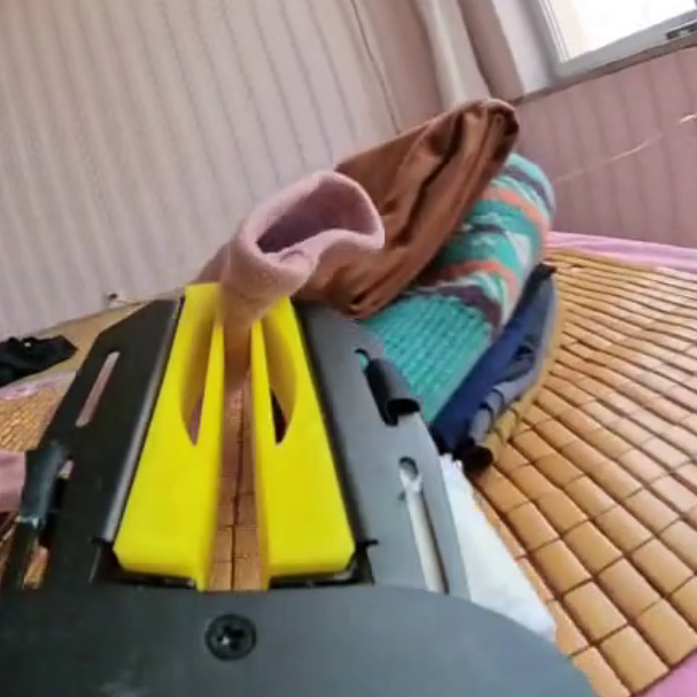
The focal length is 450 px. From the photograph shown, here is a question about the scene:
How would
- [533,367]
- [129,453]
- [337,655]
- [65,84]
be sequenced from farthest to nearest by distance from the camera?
[65,84] > [533,367] > [129,453] > [337,655]

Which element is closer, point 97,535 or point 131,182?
point 97,535

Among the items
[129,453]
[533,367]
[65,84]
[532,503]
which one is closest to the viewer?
[129,453]

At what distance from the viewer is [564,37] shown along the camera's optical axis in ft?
4.739

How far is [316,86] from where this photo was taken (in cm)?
181.6

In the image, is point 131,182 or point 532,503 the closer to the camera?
point 532,503

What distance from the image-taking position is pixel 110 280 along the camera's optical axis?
6.171ft

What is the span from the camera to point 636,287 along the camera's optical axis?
665mm

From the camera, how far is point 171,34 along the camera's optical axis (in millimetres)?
1601

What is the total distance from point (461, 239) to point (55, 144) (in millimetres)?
2047

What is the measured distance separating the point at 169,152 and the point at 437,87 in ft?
4.189

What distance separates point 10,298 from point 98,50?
4.283 ft

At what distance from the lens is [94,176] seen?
171.9cm

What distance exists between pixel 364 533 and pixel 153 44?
7.343 ft

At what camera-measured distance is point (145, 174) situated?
5.828ft

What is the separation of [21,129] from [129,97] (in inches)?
22.50

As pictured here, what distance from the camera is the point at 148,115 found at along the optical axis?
5.567ft

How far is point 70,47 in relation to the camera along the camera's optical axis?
58.98 inches

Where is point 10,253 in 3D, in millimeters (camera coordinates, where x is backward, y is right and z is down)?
(-1712, -1611, -424)

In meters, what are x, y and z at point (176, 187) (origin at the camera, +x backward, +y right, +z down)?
(-1.828, -0.761, -0.722)

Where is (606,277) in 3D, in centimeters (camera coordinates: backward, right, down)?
(-74.5, 46.2, -10.7)

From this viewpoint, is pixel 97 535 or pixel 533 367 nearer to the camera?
pixel 97 535

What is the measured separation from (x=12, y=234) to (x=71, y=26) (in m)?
1.075
